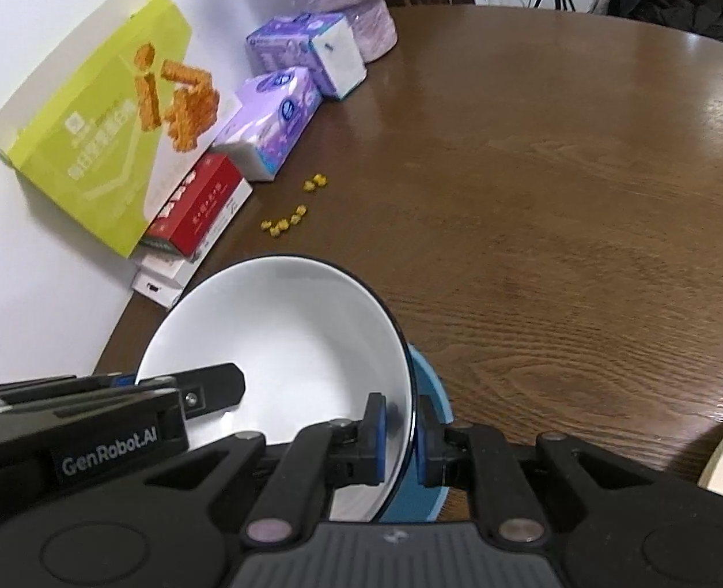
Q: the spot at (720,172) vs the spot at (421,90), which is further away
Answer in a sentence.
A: Comparing how far the spot at (720,172) and the spot at (421,90) are from the camera, the farther is the spot at (421,90).
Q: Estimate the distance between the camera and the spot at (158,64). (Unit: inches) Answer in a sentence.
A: Looking through the camera, the spot at (158,64) is about 13.5 inches away.
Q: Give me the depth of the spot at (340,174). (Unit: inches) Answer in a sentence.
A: The spot at (340,174) lies at roughly 17.4 inches from the camera.
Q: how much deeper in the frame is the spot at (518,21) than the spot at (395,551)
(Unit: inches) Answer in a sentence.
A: The depth offset of the spot at (518,21) relative to the spot at (395,551) is 18.4 inches.
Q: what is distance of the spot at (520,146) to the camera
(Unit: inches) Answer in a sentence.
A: The distance from the camera to the spot at (520,146) is 15.2 inches.
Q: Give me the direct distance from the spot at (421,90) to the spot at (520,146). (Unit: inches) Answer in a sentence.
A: The straight-line distance between the spot at (421,90) and the spot at (520,146) is 6.4 inches.
